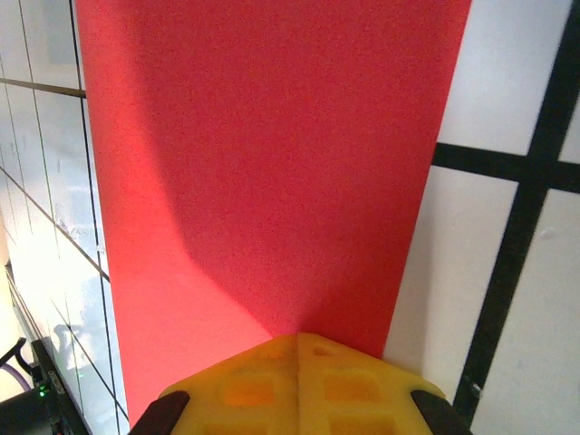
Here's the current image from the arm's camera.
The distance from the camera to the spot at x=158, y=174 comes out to 13.3 cm.
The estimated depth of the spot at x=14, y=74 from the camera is 27.8 cm.
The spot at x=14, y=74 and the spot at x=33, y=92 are 5.5 cm apart.
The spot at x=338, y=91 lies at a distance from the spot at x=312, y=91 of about 0.7 cm.
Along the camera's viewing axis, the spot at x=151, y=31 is 11.8 cm out.
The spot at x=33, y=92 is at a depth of 24.7 cm.
